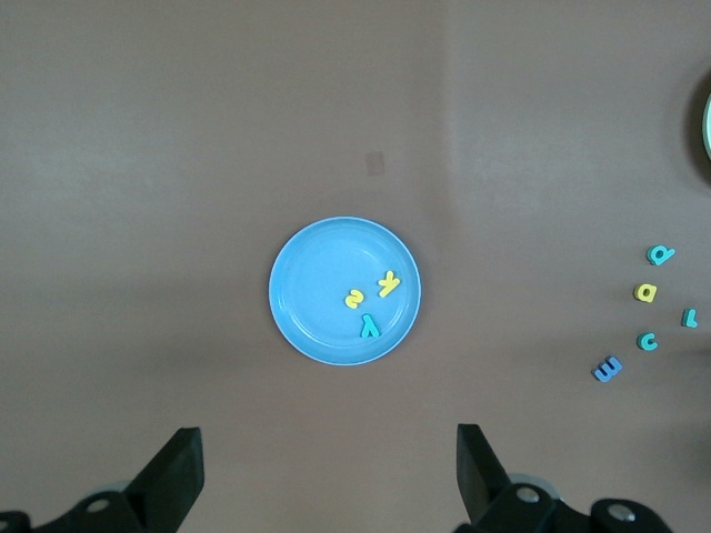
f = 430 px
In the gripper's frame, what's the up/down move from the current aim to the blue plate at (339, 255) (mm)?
46 millimeters up.

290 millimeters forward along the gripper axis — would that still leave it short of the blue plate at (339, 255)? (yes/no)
Yes.

